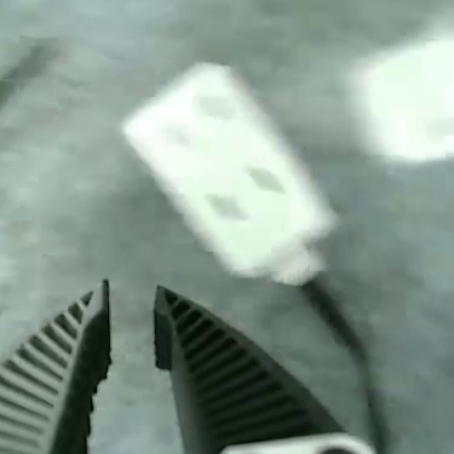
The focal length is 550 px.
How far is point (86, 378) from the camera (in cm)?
10.2
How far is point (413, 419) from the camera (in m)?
0.144
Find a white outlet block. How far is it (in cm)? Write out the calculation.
Location: (205, 139)
Edges: (167, 87), (304, 275)
Size in pixels = sqrt((304 - 167)^2 + (275 - 87)^2) = 233 px
Real size ≈ 6.1 cm
Distance = focal length * real size / size in pixels = 550 * 6.1 / 233 = 14.4 cm
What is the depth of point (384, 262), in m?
0.149
